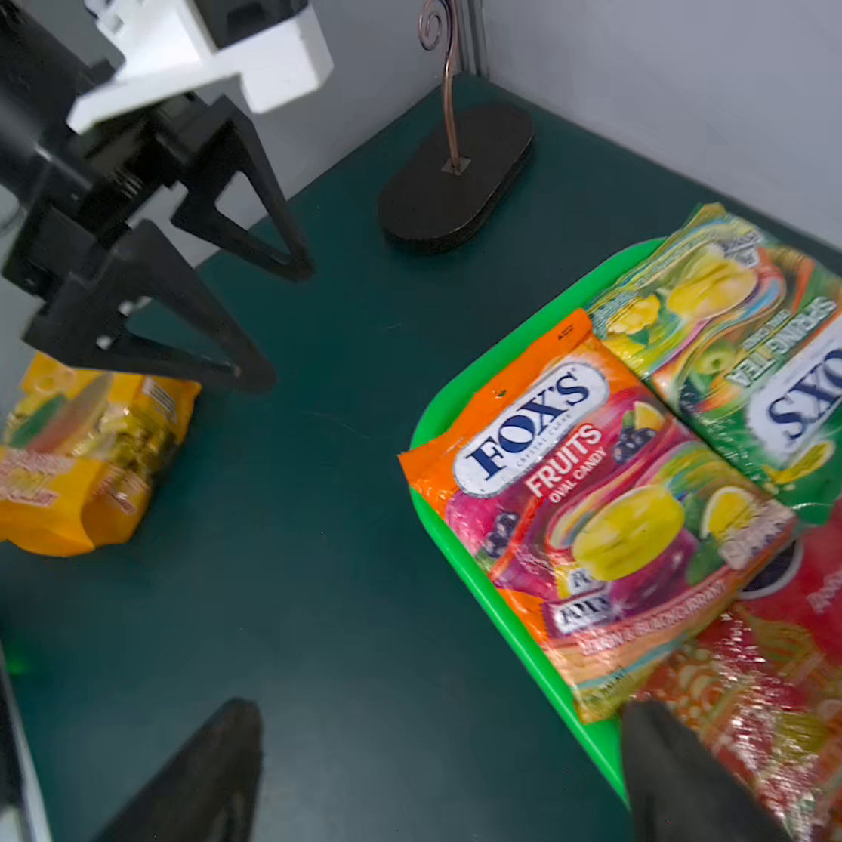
Operator: In this image, how far are the gripper's fingertips from the yellow bag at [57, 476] (centimeters)? Reply in plain English.
Robot: 43.8 cm from the fingertips.
